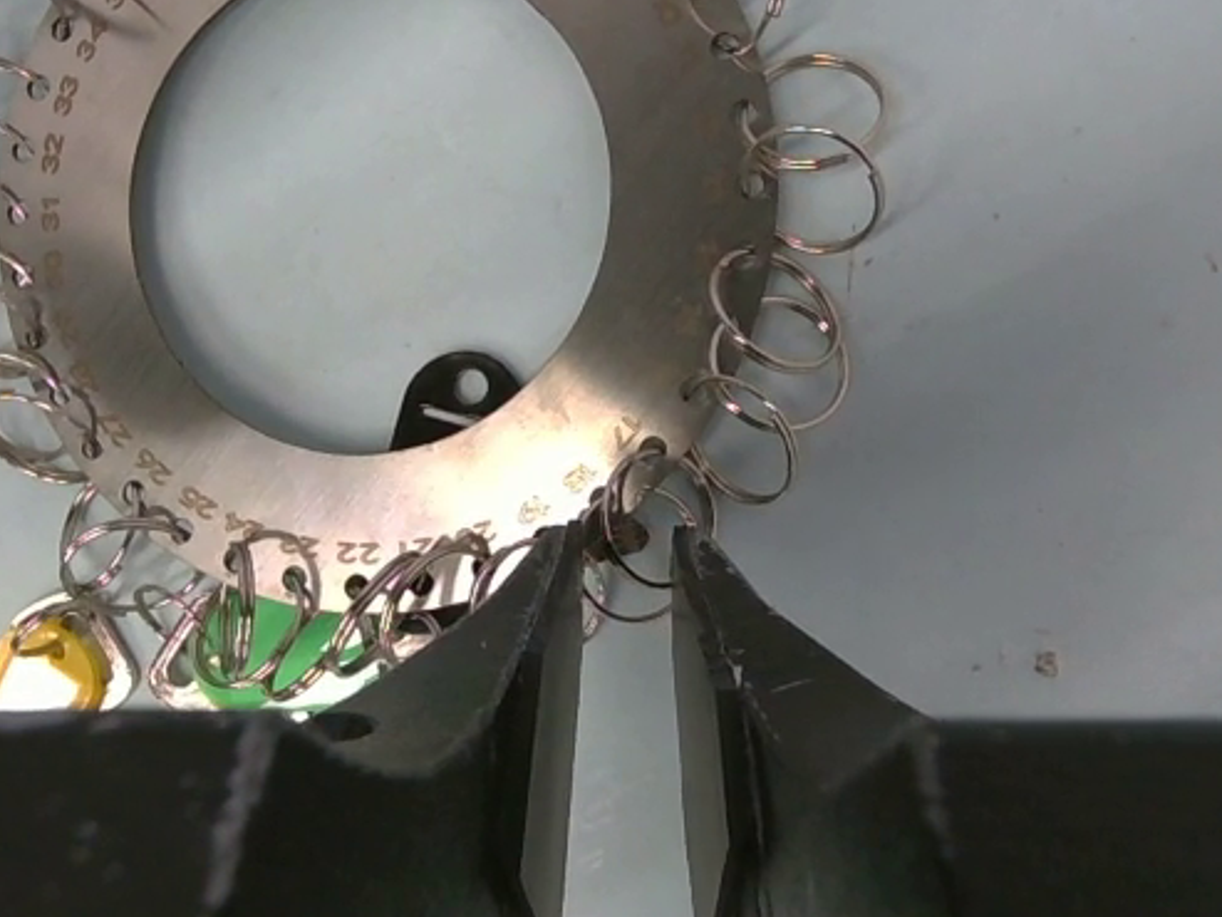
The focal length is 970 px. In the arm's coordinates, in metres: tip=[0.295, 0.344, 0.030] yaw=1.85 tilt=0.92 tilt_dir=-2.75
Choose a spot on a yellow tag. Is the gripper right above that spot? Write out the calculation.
Yellow tag: pixel (53, 667)
Spot straight below the gripper: (646, 536)
Offset right in the picture ≈ -0.114 m
Offset up in the picture ≈ -0.025 m
Picture right, in the arm's axes = (cos(yaw), sin(yaw)) = (cos(1.85), sin(1.85)) = (-0.276, 0.961)
Picture up, in the arm's axes = (-sin(yaw), cos(yaw)) = (-0.961, -0.276)
Move = offset right × picture right + offset up × picture up = -0.114 × (-0.276, 0.961) + (-0.025) × (-0.961, -0.276) = (0.055, -0.103) m
Goal = tip + move = (0.295, 0.344) + (0.055, -0.103) = (0.350, 0.241) m
Distance to move = √(0.055² + (-0.103)²) = 0.117 m
Lined up (within 0.02 m)? 0.117 ≥ 0.02, so no
